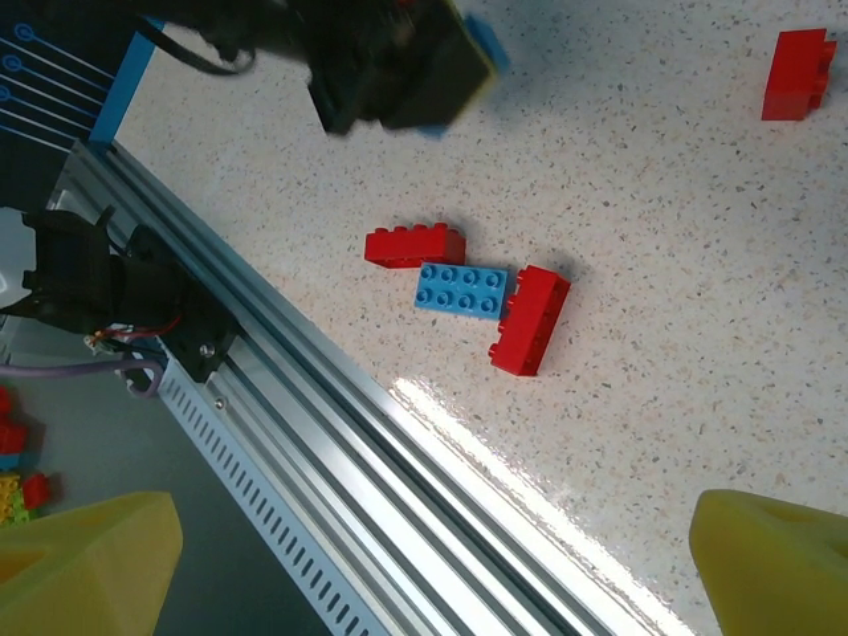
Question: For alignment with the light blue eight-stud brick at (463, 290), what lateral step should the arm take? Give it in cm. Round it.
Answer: 2 right

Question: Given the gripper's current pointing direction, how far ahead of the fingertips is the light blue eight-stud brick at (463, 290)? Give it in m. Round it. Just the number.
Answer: 0.25

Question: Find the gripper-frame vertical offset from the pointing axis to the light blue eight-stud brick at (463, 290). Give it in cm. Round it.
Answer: 6 down

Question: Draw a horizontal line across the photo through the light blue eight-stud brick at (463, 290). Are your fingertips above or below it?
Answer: below

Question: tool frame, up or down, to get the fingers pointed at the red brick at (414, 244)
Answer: down

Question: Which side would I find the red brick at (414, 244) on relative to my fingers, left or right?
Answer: left

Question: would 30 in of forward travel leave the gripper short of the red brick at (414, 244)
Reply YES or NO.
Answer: NO

